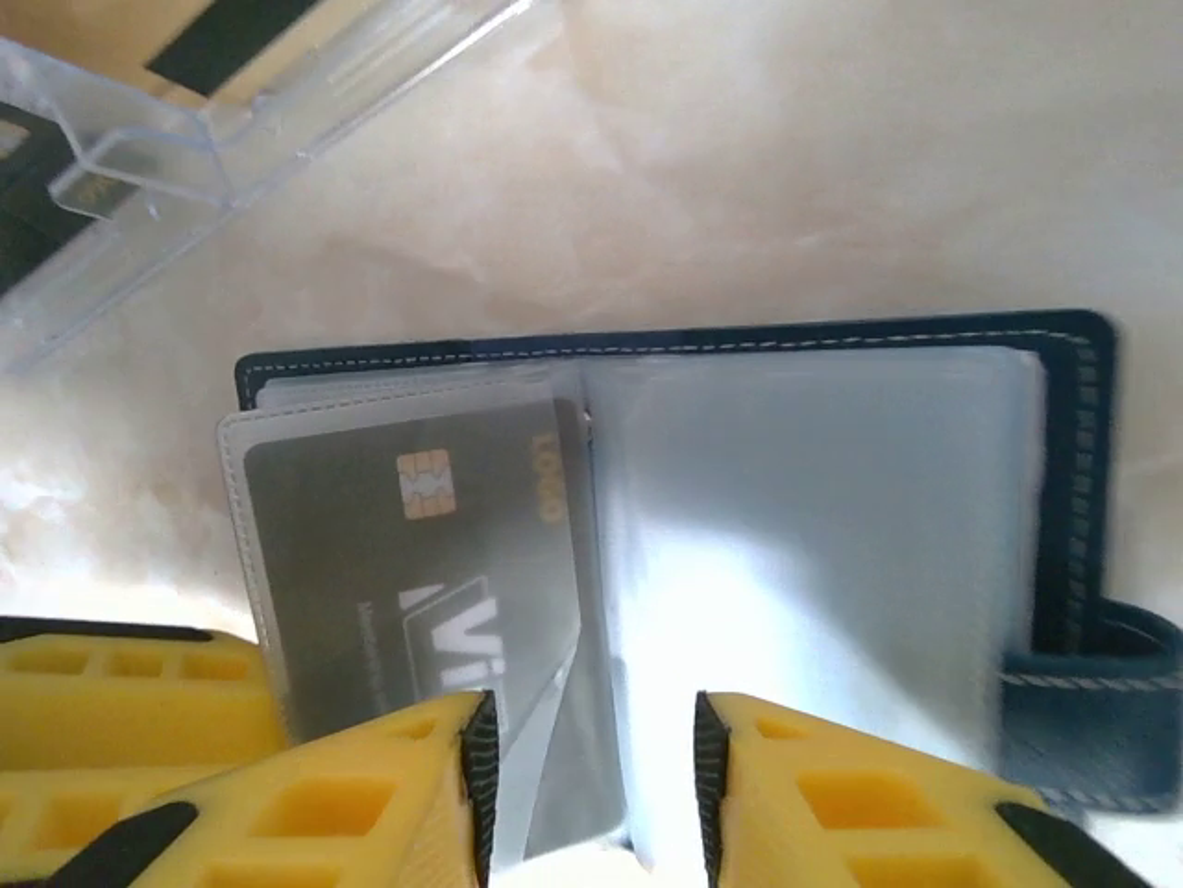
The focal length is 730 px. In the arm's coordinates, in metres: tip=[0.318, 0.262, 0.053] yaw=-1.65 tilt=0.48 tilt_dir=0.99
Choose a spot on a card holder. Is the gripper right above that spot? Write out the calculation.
Card holder: at (1091, 694)
Where the gripper would land: (674, 624)
Offset right in the picture ~ 0.058 m
Offset up in the picture ~ 0.005 m (as if seen from straight overhead; perspective puts the point's pixel below the landing spot)
Picture right, in the arm's axes = (cos(yaw), sin(yaw)) = (cos(-1.65), sin(-1.65)) = (-0.079, -0.997)
Picture up, in the arm's axes = (-sin(yaw), cos(yaw)) = (0.997, -0.079)
Move = offset right * picture right + offset up * picture up = 0.058 * (-0.079, -0.997) + 0.005 * (0.997, -0.079) = (0.000, -0.058) m
New position = tip + move = (0.318, 0.262) + (0.000, -0.058) = (0.318, 0.204) m
Length of the move = sqrt(0.000**2 + (-0.058)**2) = 0.058 m
Lined up (within 0.02 m)? 0.058 >= 0.02, so no
